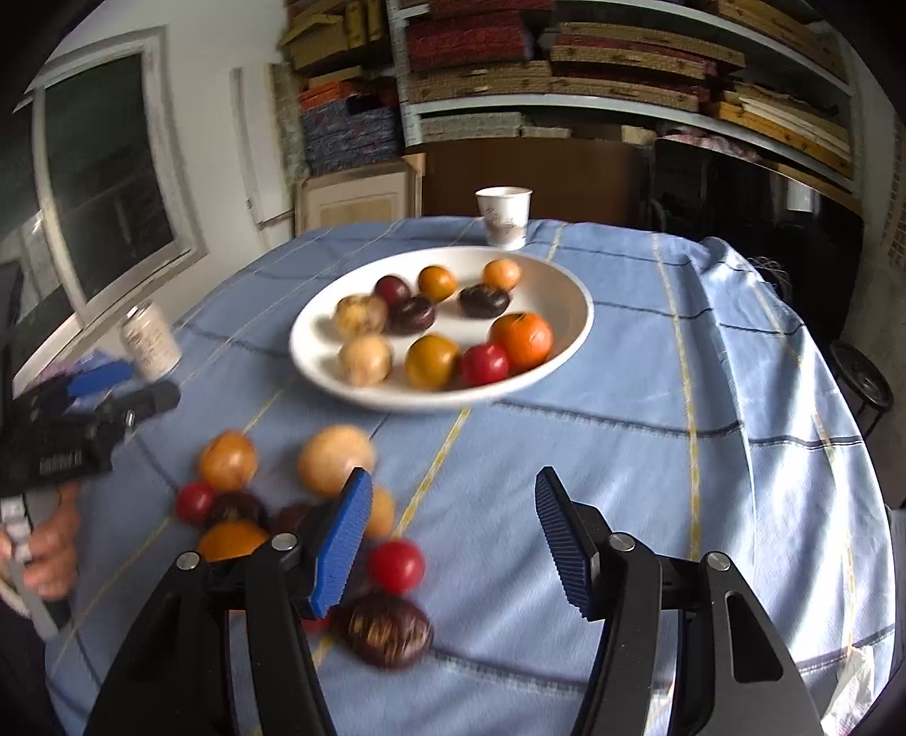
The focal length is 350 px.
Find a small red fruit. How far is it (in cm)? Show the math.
Location: (486, 364)
Endpoints: (460, 370), (507, 358)
Apparent size = √((507 − 460)² + (370 − 358)²) = 49 px
True size ≈ 3.0 cm
Depth = focal length × true size / apparent size = 350 × 3.0 / 49 = 21.4 cm
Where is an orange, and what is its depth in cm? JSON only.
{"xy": [227, 540], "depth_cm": 12.8}
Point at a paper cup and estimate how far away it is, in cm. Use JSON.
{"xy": [501, 205], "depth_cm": 42.3}
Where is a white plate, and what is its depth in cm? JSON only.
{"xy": [548, 292], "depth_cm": 31.9}
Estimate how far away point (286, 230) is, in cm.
144.5
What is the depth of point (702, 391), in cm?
22.3
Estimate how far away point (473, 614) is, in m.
0.137
